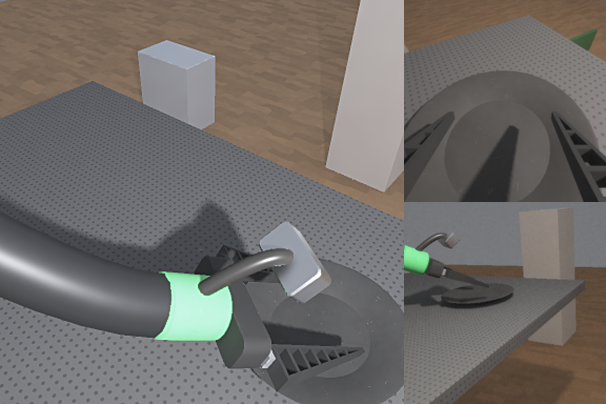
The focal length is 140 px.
Operator: What depth would a depth sensor at the camera report for the plate @ (498,149)?
Robot: 15.2 centimetres.
Operator: Would you say pixel (550,47) lies more than 10 centimetres from where the camera is? Yes or no?
Robot: Yes.
Operator: Pixel (430,93) or pixel (533,117): which one is nearer the camera?
Robot: Pixel (533,117).
Operator: What's the depth of pixel (583,63) in this frame?
Robot: 22.6 centimetres.
Operator: Estimate the depth separation of pixel (517,52) relative to pixel (423,177).
Robot: 11.9 centimetres.
Operator: Is the gap between the camera and pixel (416,23) smaller than 600 centimetres? Yes or no?
Robot: Yes.
Operator: Any idea how far pixel (430,93) is from the plate @ (498,149)?
Robot: 13.1 centimetres.
